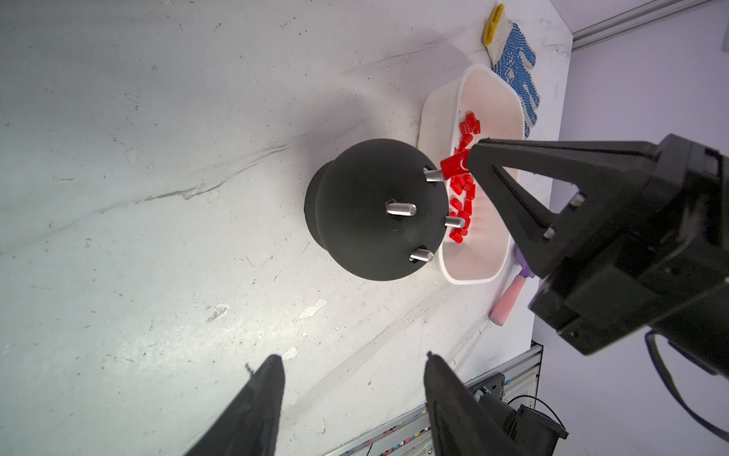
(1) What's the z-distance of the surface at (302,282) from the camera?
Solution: 26.4 centimetres
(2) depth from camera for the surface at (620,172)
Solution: 10.4 centimetres
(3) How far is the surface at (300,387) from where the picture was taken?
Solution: 27.5 centimetres
